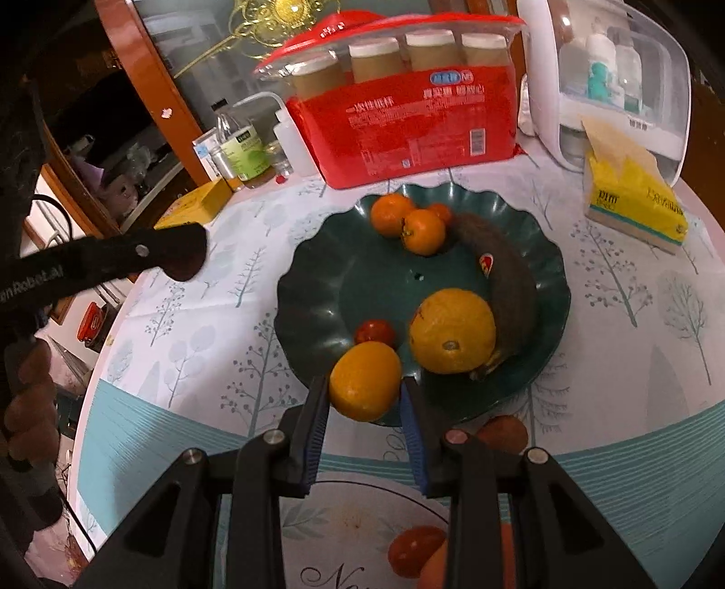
1. In pixel coordinates, is x of the dark overripe banana minus x of the yellow-orange citrus near (365,381) negative or positive?
positive
2. When shrinking the frame from the left edge only, which survives the crop longest, the yellow-orange citrus near (365,381) or the dark overripe banana?
the dark overripe banana
3. With two side-by-side cameras at this spot, which would have the bigger pixel offset between views: the small red fruit near (375,332) or the yellow-orange citrus near (365,381)?
the yellow-orange citrus
